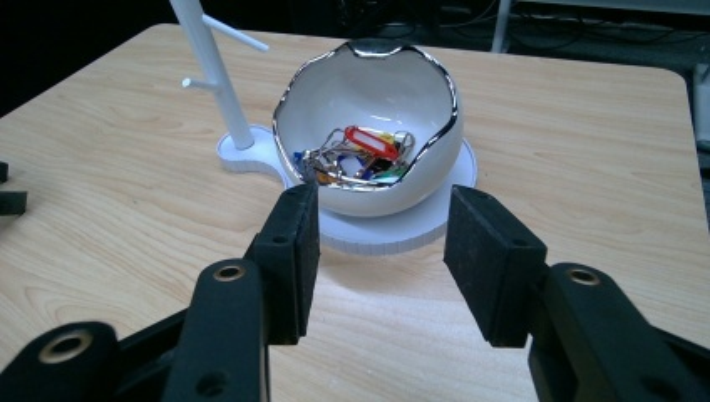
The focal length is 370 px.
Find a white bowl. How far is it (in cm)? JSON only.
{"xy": [375, 87], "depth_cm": 29.7}
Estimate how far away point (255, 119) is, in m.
0.42
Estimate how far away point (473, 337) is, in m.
0.23
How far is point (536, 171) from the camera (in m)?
0.31
